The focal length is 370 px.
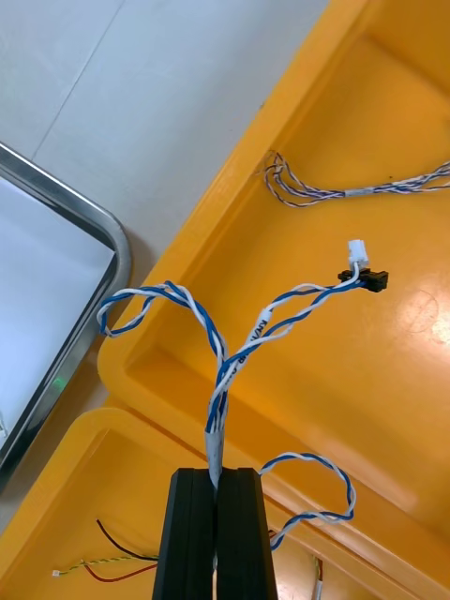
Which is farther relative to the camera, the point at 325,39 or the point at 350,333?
the point at 350,333

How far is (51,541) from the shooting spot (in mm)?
310

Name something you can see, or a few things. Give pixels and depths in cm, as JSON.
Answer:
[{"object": "yellow bin", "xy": [394, 374], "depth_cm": 28.1}]

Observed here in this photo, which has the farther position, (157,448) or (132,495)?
(132,495)

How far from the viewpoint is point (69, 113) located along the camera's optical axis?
0.875ft

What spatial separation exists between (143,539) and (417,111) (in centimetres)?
39.3

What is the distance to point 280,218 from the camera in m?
0.269

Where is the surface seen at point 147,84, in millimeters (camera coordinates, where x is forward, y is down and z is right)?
(263, -154, -50)

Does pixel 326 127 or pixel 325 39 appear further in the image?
pixel 326 127

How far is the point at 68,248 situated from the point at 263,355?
0.549ft

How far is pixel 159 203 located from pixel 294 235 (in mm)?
102

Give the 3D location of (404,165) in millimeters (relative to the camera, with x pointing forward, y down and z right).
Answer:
(262, -96, 134)

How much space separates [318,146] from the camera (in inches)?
10.33

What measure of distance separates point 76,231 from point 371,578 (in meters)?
0.310

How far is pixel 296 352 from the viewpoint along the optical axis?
281 mm

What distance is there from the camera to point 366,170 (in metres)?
0.263

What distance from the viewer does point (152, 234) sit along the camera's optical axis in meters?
0.276

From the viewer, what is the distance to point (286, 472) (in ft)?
0.786
